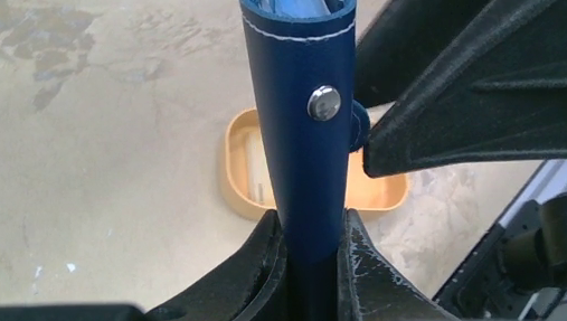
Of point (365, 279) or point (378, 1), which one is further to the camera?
point (378, 1)

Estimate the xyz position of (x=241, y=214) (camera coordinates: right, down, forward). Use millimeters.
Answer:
(-38, 49, 457)

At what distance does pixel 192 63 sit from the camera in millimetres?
509

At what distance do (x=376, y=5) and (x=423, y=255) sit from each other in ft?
1.142

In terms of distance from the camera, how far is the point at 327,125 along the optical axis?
8.7 cm

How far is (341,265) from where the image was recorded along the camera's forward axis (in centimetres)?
9.6

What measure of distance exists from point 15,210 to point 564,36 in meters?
0.404

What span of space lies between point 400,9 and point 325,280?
9.5 centimetres

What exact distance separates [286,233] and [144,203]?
0.351 metres

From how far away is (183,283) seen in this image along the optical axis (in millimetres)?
420

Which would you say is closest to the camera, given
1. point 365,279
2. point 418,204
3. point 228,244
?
point 365,279

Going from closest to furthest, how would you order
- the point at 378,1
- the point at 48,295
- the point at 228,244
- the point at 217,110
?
the point at 48,295 < the point at 228,244 < the point at 217,110 < the point at 378,1

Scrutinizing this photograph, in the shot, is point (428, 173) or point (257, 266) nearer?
point (257, 266)

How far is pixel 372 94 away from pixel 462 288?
1.326 feet

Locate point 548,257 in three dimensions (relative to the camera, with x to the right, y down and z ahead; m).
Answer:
(0.263, 0.097, 0.451)

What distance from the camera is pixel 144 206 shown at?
434mm

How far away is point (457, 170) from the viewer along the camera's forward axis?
578 millimetres

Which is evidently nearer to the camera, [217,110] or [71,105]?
[71,105]

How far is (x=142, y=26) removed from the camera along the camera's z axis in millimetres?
507

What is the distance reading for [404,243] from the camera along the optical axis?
50.9cm

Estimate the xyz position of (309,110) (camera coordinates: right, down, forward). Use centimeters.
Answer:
(0.5, -0.9, 8.4)

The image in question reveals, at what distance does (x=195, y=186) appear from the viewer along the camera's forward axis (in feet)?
1.500

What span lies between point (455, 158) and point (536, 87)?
30 millimetres
